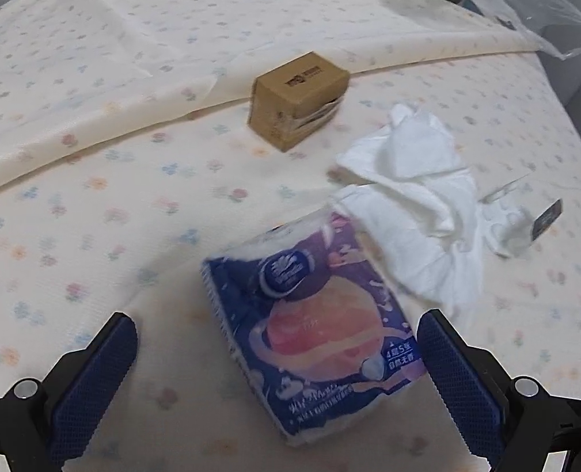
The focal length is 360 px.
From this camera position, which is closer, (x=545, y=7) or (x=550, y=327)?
(x=550, y=327)

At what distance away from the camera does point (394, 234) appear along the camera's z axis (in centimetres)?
13.9

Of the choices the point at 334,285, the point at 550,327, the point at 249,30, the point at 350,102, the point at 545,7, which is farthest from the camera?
the point at 545,7

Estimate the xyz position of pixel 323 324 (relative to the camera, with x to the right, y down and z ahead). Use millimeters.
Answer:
(10, 28, 110)

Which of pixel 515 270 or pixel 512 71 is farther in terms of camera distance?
pixel 512 71

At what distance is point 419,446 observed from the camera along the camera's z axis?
0.346ft

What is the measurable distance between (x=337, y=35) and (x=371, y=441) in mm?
268

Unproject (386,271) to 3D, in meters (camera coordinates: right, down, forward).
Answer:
(0.039, 0.015, 0.141)

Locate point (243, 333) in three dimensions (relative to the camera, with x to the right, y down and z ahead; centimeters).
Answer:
(-1.4, 3.1, 10.8)

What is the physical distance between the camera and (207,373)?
4.40 inches

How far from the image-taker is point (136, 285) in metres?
0.124

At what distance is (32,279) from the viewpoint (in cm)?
11.7

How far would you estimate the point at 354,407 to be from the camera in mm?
98

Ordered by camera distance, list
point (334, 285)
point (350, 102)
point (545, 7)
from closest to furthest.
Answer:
1. point (334, 285)
2. point (350, 102)
3. point (545, 7)

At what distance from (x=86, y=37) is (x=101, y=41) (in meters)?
0.024

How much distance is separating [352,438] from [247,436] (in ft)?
0.116

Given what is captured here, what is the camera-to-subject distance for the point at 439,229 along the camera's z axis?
0.135 meters

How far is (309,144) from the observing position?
176 mm

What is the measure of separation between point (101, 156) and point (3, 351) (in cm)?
10.3

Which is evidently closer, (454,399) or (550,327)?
(454,399)

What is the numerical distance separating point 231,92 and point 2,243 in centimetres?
13.9

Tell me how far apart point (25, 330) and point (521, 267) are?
0.226 meters

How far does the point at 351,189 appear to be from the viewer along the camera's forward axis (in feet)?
0.464
